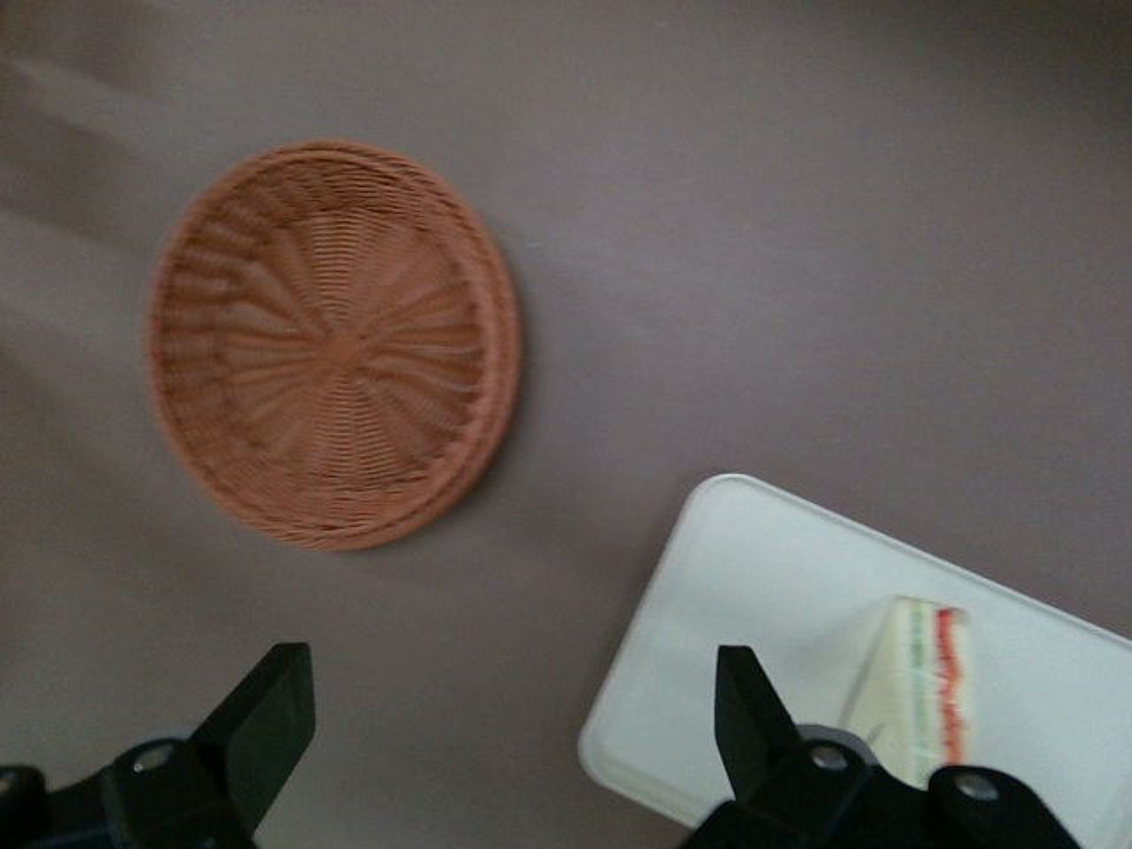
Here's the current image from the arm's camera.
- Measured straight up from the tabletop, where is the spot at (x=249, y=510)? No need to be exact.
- 4 cm
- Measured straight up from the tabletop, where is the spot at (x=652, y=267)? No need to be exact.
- 0 cm
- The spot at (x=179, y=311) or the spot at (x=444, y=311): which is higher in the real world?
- the spot at (x=179, y=311)
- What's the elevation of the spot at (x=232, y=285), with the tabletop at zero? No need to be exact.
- 2 cm
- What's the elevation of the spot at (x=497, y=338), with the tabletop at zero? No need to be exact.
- 4 cm
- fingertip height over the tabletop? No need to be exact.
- 36 cm
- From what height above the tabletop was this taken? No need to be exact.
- 52 cm
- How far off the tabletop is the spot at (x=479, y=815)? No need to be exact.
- 0 cm
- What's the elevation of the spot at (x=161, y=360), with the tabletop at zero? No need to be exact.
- 5 cm
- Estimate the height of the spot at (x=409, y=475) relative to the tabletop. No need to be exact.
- 2 cm
